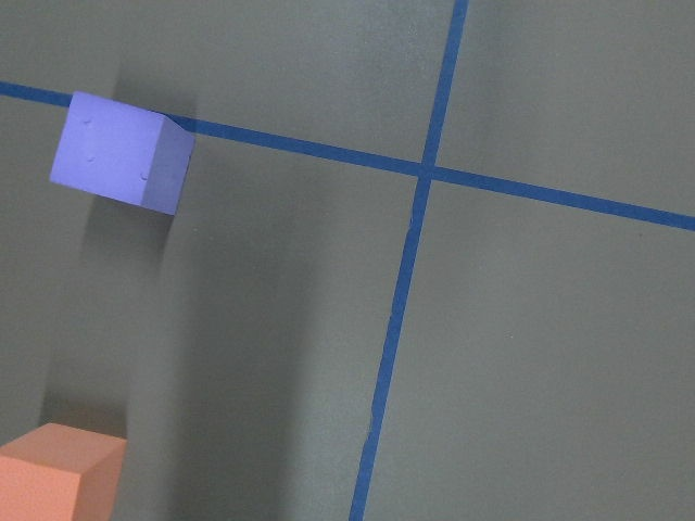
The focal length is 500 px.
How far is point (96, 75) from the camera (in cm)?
37.6
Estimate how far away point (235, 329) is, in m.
0.372
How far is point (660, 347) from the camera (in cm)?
36.8
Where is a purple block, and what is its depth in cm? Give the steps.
Location: (124, 152)
Edges: (111, 198), (137, 107)
Size in the image = sqrt((137 - 111)^2 + (198 - 107)^2) = 95 px
Real size ≈ 6.0 cm
Distance = focal length * real size / size in the image = 500 * 6.0 / 95 = 31.6 cm
